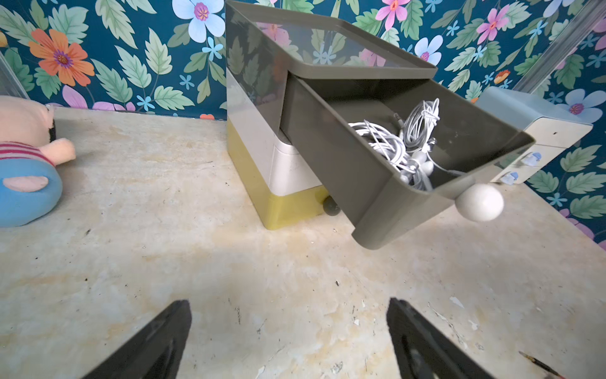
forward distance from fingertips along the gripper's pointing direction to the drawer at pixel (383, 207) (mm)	50
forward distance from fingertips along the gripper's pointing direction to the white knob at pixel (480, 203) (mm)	74
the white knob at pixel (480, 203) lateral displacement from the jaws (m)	right: 0.14
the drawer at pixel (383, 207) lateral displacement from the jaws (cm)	right: 6
